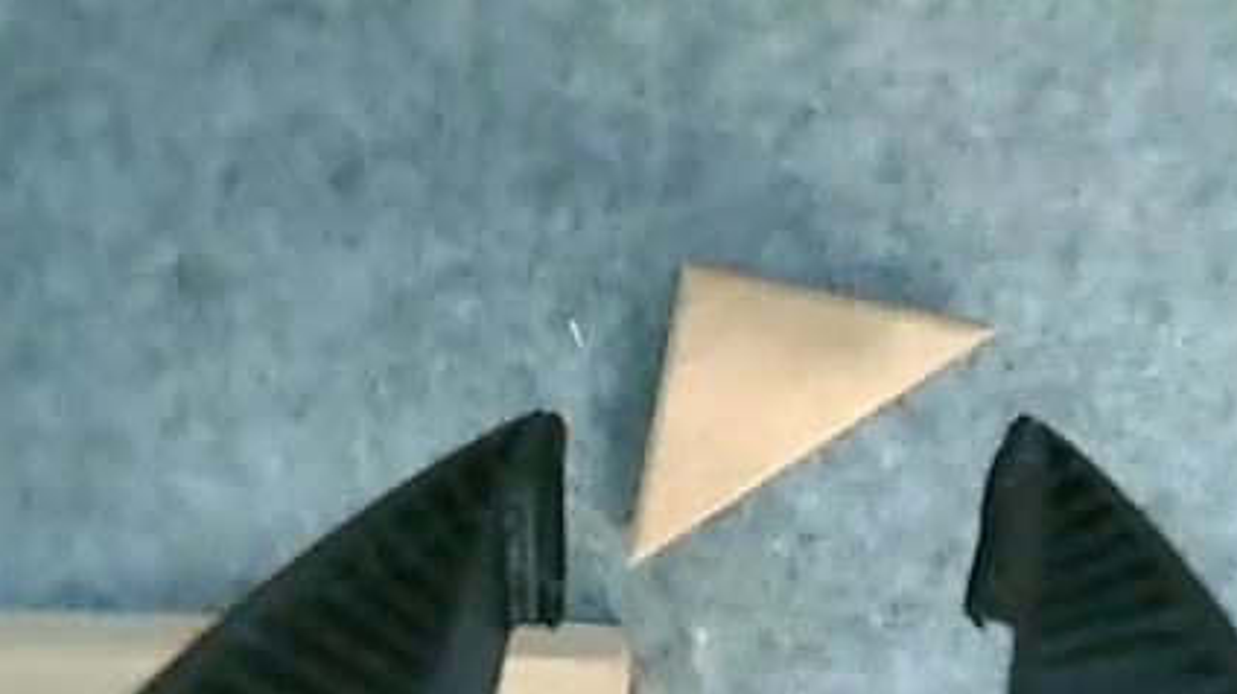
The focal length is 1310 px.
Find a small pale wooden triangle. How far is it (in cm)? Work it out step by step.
Location: (774, 365)
Endpoints: (696, 266), (813, 450)
Size in the image = √((813 - 696)² + (450 - 266)²) = 218 px
True size ≈ 2.4 cm
Depth = focal length · true size / size in the image = 1310 · 2.4 / 218 = 14.4 cm
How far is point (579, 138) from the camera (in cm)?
15.1
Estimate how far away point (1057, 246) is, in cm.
15.0
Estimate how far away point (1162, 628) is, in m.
0.09
